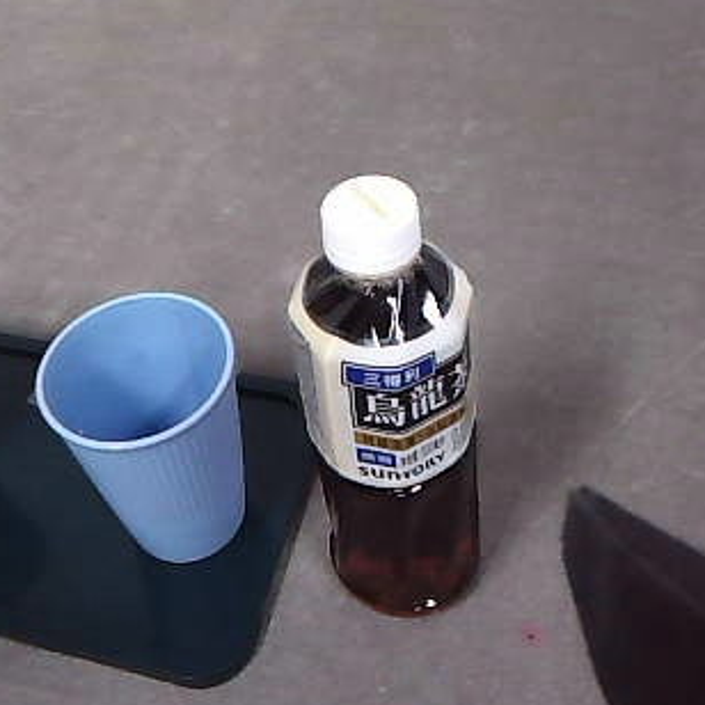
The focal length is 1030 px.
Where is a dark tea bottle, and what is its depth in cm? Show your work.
Location: (383, 303)
Edges: (302, 397), (467, 394)
Span in the image = √((467 - 302)² + (397 - 394)²) = 165 px
True span ≈ 5.6 cm
Depth = focal length × true span / span in the image = 1030 × 5.6 / 165 = 35.0 cm
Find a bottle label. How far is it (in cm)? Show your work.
Location: (387, 408)
Edges: (301, 384), (470, 377)
Span in the image = √((470 - 301)² + (384 - 377)²) = 169 px
True span ≈ 5.7 cm
Depth = focal length × true span / span in the image = 1030 × 5.7 / 169 = 34.7 cm
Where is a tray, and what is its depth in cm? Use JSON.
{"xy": [12, 550], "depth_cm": 49.4}
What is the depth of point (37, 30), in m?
0.84
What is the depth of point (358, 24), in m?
0.76
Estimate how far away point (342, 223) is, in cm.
32.0
